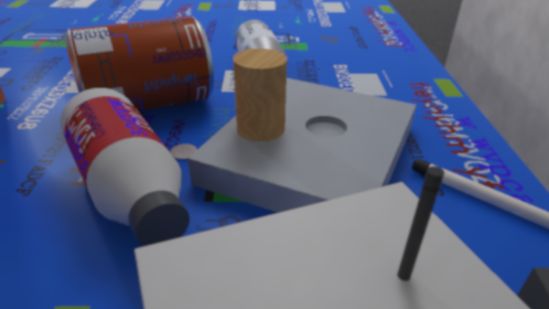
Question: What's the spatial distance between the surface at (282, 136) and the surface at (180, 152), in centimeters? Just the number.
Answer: 8.3

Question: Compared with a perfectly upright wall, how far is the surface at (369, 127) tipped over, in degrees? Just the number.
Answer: 90

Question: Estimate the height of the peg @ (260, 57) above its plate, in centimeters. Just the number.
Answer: 5.5

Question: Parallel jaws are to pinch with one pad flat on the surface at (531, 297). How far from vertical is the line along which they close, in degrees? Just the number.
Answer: 90

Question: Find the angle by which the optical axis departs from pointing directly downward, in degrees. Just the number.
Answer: 56

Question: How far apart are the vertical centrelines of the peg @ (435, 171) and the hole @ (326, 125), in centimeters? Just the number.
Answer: 18.6

